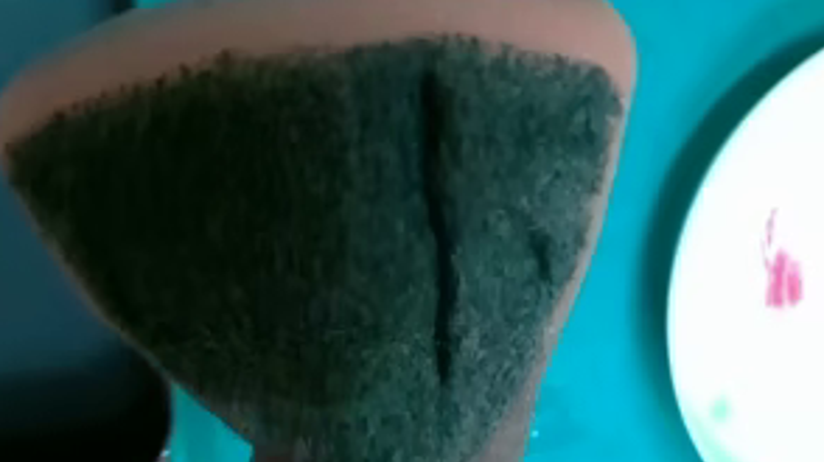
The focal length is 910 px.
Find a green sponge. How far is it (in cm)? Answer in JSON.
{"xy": [312, 211], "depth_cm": 7.6}
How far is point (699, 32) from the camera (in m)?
0.284
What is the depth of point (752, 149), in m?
0.292
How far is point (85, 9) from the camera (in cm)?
24.1
